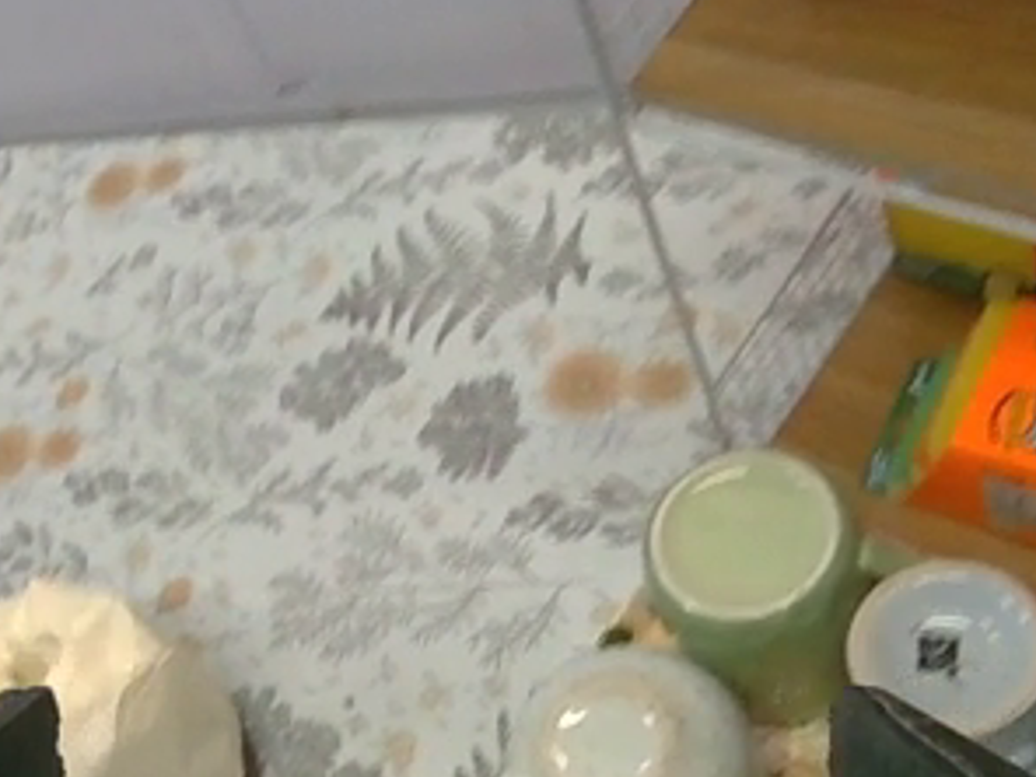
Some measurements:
<question>Of the two sideways gaps around the green mug at (750, 537), is the gap to the left border the smaller one?</question>
<answer>No</answer>
<question>If the green mug at (750, 537) were pushed a little toward the left edge of the frame, would it get farther from the centre?</question>
<answer>No</answer>
